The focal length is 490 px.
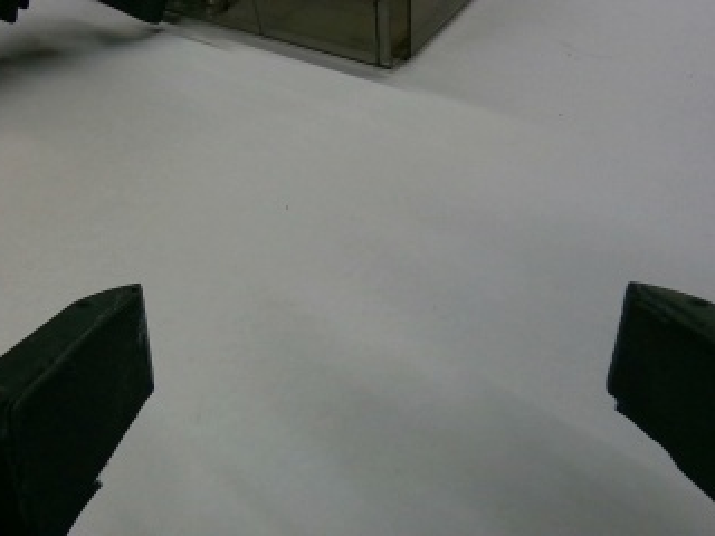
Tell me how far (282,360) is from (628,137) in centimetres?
15.1

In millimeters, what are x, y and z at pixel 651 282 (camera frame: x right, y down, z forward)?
(86, 4, 146)

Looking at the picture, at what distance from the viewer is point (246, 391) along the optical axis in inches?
5.29

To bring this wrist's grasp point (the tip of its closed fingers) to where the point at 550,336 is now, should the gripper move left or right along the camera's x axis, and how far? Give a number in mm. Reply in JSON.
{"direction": "right", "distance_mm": 50}

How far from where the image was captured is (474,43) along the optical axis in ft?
0.767

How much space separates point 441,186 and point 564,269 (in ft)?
0.169

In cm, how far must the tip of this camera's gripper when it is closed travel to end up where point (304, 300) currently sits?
4.4

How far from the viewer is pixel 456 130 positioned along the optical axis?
0.195m

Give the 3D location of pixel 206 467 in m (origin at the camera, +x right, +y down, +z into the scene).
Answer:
(-0.039, 0.051, 0.122)

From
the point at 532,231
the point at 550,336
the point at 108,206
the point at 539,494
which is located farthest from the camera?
the point at 108,206

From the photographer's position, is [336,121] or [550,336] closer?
[550,336]

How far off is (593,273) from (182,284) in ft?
0.426

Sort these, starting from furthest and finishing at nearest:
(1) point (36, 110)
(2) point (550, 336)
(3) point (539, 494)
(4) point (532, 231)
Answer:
(1) point (36, 110) → (4) point (532, 231) → (2) point (550, 336) → (3) point (539, 494)

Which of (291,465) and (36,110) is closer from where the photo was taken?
(291,465)

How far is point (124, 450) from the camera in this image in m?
0.127

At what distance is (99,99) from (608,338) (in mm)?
244

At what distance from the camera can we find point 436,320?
0.143 m

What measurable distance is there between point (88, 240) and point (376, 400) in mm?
124

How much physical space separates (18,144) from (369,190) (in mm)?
170

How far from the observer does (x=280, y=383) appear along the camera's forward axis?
13.5 centimetres

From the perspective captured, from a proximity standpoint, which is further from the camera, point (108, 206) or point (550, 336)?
point (108, 206)

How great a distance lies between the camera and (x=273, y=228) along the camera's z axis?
0.562 ft

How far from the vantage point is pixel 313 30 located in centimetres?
24.5

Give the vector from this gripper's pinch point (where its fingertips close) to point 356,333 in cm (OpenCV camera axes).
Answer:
(-0.4, 1.3, 3.0)

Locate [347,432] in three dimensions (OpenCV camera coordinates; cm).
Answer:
(-0.3, 4.2, 12.5)

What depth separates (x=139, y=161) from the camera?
202 mm

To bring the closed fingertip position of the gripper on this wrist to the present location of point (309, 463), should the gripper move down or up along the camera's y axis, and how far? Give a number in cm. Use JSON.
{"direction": "down", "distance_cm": 4.3}
